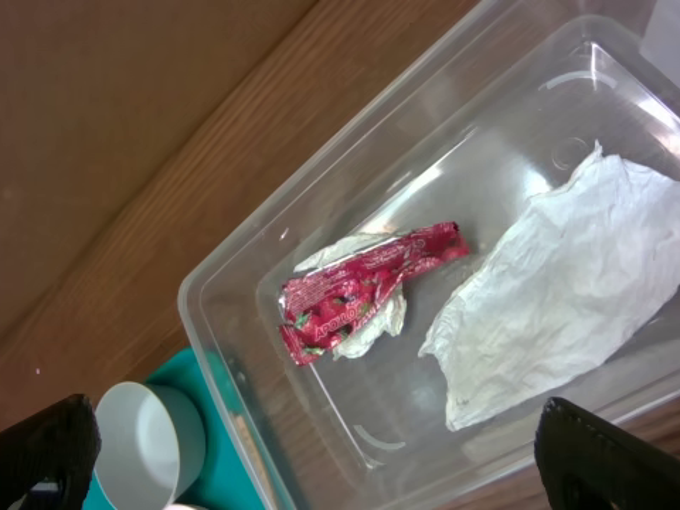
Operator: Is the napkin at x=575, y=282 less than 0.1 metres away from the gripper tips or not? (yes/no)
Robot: No.
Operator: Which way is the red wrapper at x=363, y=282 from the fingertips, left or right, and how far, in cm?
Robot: Right 3.1 centimetres.
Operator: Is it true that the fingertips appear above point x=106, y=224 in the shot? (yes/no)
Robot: No.
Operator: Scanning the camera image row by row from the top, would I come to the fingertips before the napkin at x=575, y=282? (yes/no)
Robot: No.
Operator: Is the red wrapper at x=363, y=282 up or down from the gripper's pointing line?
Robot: Down.
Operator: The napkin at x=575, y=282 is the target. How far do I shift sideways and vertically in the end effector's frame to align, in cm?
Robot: Right 15.1 centimetres; down 5.5 centimetres.
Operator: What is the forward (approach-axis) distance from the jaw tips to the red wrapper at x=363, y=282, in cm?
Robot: About 20.2 centimetres.
